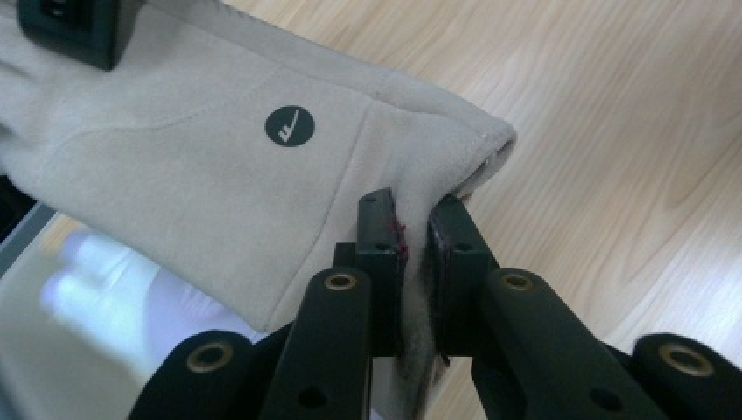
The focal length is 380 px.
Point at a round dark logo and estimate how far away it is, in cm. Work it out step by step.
Pixel: (289, 123)
Endpoints: (266, 126), (314, 126)
Size in the image = 314 - 266 = 48 px
Actual size ≈ 1.8 cm
Distance = focal length * actual size / size in the image = 380 * 1.8 / 48 = 14.2 cm
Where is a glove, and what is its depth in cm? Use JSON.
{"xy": [212, 151], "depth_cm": 14.1}
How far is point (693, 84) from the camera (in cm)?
22.7
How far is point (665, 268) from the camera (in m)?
0.20
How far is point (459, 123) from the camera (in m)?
0.12
